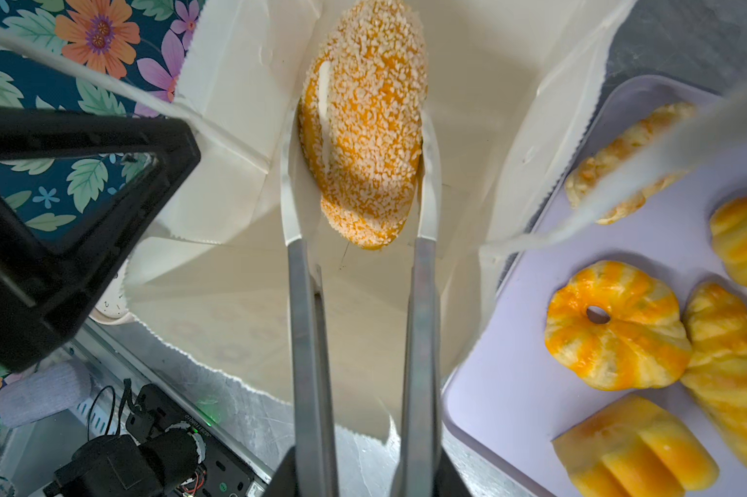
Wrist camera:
Along the gripper's pointing direction, how far is the fingertip plane from the seeded oval roll? Round it.
Answer:
3 inches
